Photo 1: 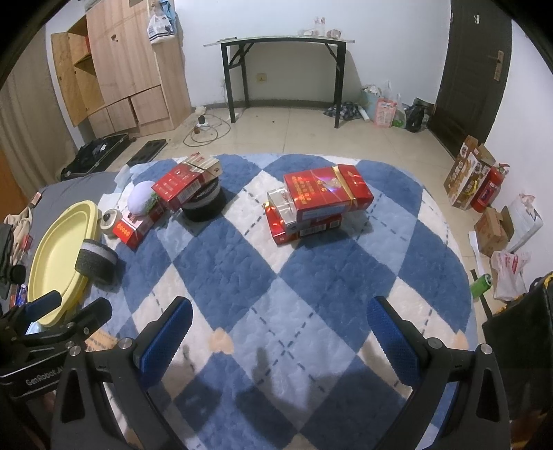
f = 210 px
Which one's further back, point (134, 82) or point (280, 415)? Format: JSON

{"estimate": "point (134, 82)"}

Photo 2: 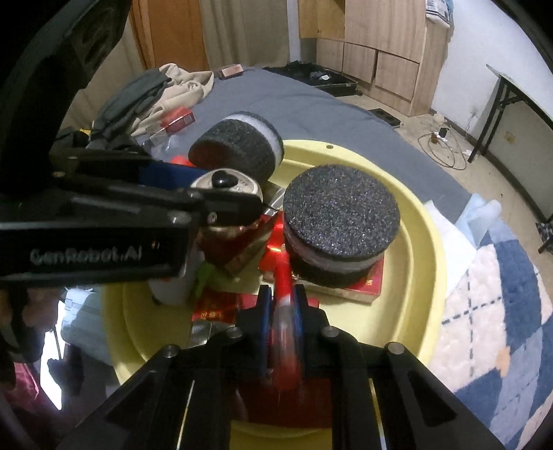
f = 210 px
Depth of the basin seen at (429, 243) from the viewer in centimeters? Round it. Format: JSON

{"estimate_cm": 12}

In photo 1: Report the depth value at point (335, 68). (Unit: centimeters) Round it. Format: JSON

{"estimate_cm": 140}

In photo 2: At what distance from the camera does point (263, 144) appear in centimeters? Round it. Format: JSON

{"estimate_cm": 12}

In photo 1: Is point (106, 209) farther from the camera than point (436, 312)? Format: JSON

{"estimate": true}

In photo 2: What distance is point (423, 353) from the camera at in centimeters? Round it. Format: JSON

{"estimate_cm": 9}

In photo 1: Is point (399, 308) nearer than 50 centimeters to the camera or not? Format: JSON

{"estimate": true}

